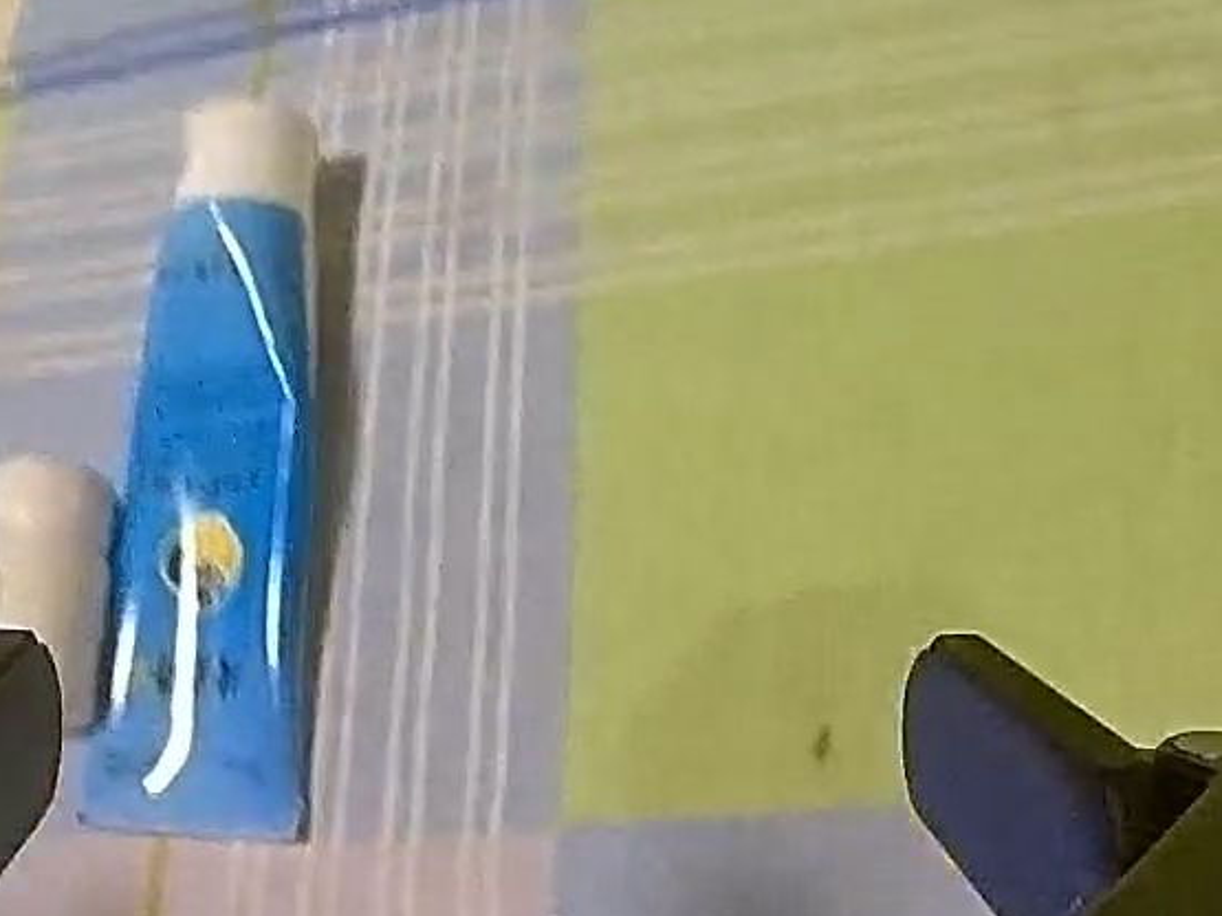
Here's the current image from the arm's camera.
- Counting pixel columns from the left edge, does the blue hand-cream tube come before the middle column?
- yes
- If you swept your gaze across the photo from one side edge to the other, which edge, right or left, should you start from to reach the blue hand-cream tube as early as possible?
- left
